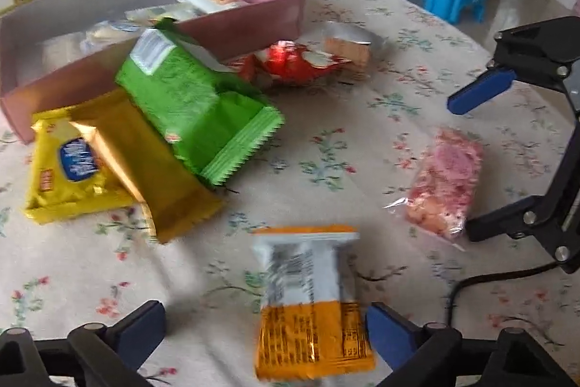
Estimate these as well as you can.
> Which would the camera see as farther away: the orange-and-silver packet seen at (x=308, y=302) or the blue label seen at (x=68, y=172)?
blue label
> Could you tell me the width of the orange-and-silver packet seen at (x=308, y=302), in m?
0.042
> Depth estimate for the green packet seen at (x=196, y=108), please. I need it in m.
0.162
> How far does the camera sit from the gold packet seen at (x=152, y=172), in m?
0.171
